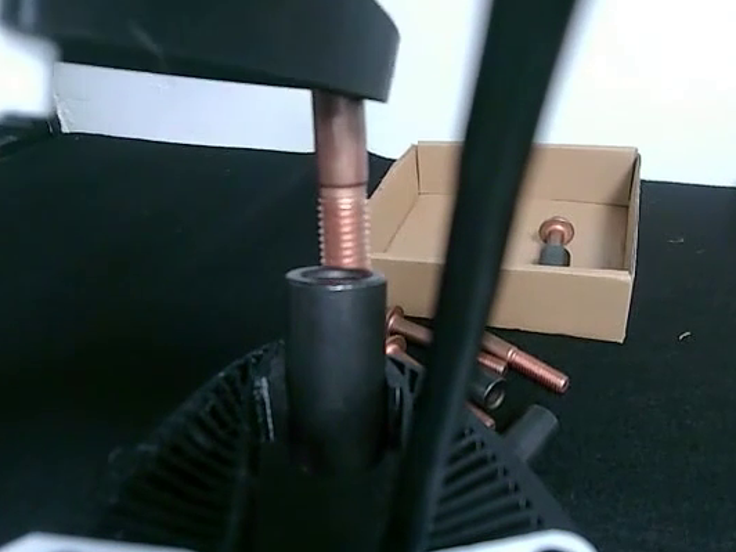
Can you tell if the bolt near (339, 209) is more than 0.074 meters away from the camera? Yes or no? Yes
Can you tell if the upright black sleeve near (339, 341) is more than 0.26 meters away from the camera? Yes or no? No
Can you tell if the spot at pixel (591, 114) is more than 0.2 meters away from the camera? Yes or no? Yes
